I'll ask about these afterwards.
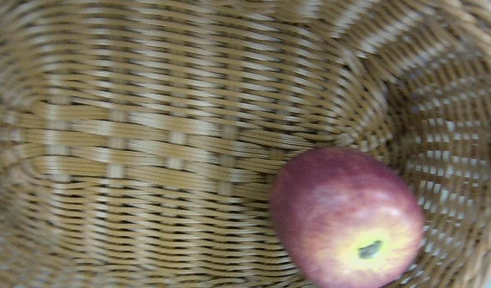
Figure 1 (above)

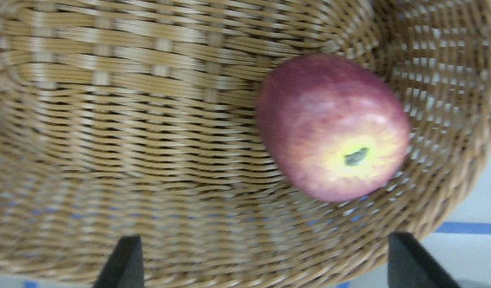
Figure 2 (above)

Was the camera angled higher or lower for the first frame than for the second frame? higher
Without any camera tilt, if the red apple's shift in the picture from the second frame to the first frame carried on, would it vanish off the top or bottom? bottom
